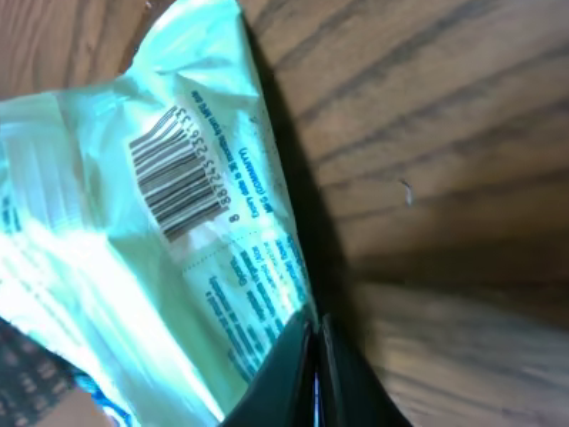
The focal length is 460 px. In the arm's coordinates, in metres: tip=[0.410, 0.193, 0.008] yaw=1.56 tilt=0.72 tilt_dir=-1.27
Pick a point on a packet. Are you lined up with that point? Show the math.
Packet: pixel (101, 219)
Going straight down, the gripper lands at: (364, 286)
Offset right in the image ≈ -0.047 m
Offset up in the image ≈ 0.015 m
Image right, in the arm's axes = (cos(yaw), sin(yaw)) = (cos(1.56), sin(1.56)) = (0.011, 1.000)
Image up, in the arm's axes = (-sin(yaw), cos(yaw)) = (-1.000, 0.011)
Move = offset right × image right + offset up × image up = -0.047 × (0.011, 1.000) + 0.015 × (-1.000, 0.011) = (-0.016, -0.047) m
Target = tip + move = (0.410, 0.193) + (-0.016, -0.047) = (0.394, 0.146) m
Length of the move = √((-0.016)² + (-0.047)²) = 0.050 m
Lined up (within 0.02 m)? 0.050 ≥ 0.02, so no
